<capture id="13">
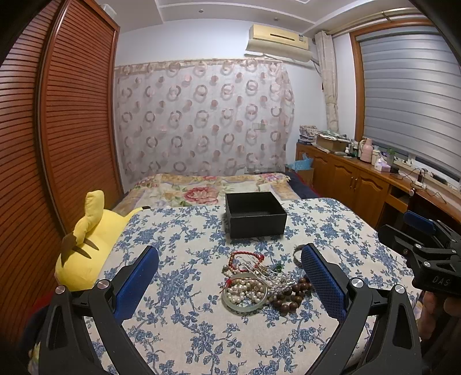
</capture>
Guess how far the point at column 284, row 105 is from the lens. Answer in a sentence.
The z-distance from the camera to the point at column 284, row 105 is 2.03 m.
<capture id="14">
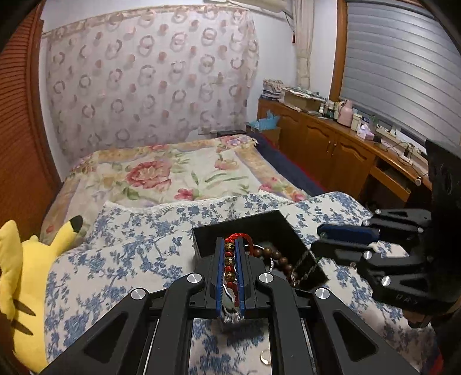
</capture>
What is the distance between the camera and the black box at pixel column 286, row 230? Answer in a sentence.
The camera sees the black box at pixel column 286, row 230 at a depth of 0.24 m.
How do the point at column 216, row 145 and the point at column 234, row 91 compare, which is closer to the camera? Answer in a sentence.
Depth-wise, of the point at column 216, row 145 and the point at column 234, row 91, the nearer is the point at column 216, row 145.
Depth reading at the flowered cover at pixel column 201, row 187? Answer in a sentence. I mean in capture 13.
The depth at the flowered cover at pixel column 201, row 187 is 1.38 m.
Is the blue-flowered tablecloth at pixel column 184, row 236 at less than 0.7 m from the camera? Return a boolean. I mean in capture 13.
True
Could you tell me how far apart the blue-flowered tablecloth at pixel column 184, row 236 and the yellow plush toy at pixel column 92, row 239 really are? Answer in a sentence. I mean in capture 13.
Measured in 3D, the distance from the blue-flowered tablecloth at pixel column 184, row 236 to the yellow plush toy at pixel column 92, row 239 is 0.39 m.
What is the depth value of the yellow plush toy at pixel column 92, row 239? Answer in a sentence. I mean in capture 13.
The range from the camera to the yellow plush toy at pixel column 92, row 239 is 0.47 m.
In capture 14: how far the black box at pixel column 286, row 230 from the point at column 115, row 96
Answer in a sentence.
The direct distance between the black box at pixel column 286, row 230 and the point at column 115, row 96 works out to 1.89 m.
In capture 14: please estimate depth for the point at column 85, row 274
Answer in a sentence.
Seen from the camera, the point at column 85, row 274 lies at a depth of 0.19 m.
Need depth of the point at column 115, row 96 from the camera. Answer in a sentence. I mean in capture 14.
The distance between the lens and the point at column 115, row 96 is 1.35 m.
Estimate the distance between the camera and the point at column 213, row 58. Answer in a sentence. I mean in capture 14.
The point at column 213, row 58 has a depth from the camera of 1.54 m.
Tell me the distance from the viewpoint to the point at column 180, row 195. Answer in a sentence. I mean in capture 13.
Judging by eye, the point at column 180, row 195 is 1.25 m from the camera.
